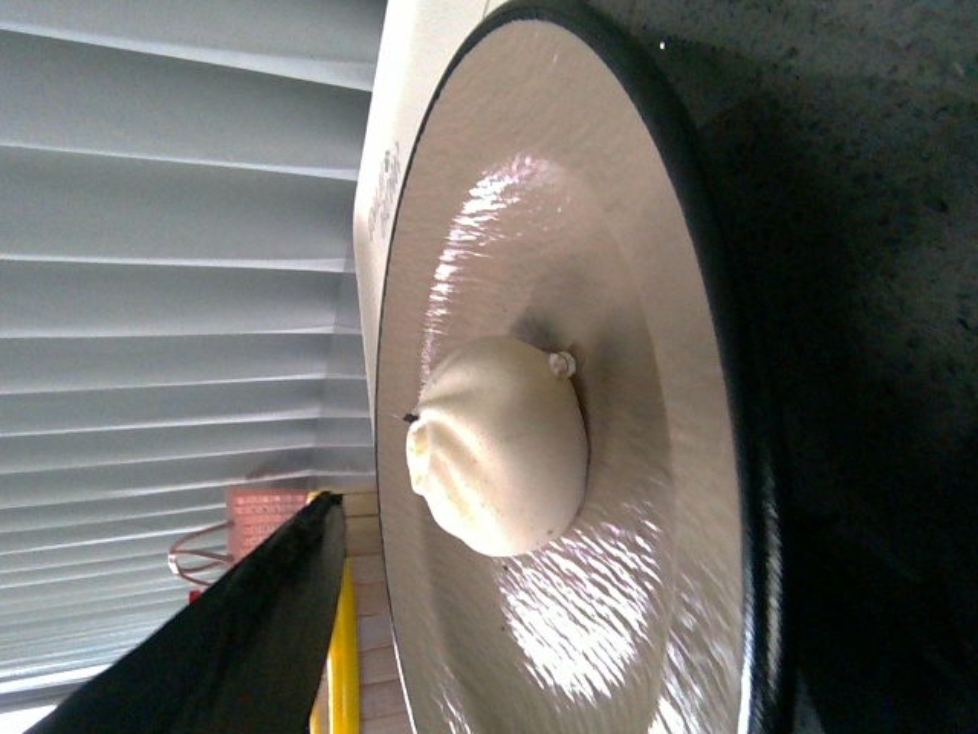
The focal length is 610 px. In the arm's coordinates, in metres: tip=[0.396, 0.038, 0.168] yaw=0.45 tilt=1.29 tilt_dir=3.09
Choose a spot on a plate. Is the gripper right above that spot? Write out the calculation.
Plate: at (555, 228)
Where the gripper would land: (805, 489)
Error right in the image ≈ -0.052 m
Error up in the image ≈ 0.057 m
Image right, in the arm's axes = (cos(yaw), sin(yaw)) = (cos(0.45), sin(0.45)) = (0.900, 0.435)
Image up, in the arm's axes = (-sin(yaw), cos(yaw)) = (-0.435, 0.900)
Move = error right × image right + error up × image up = -0.052 × (0.900, 0.435) + 0.057 × (-0.435, 0.900) = (-0.072, 0.029) m
Goal = tip + move = (0.396, 0.038) + (-0.072, 0.029) = (0.324, 0.067) m
Length of the move = √((-0.072)² + 0.029²) = 0.078 m
Lined up (within 0.02 m)? 0.078 ≥ 0.02, so no
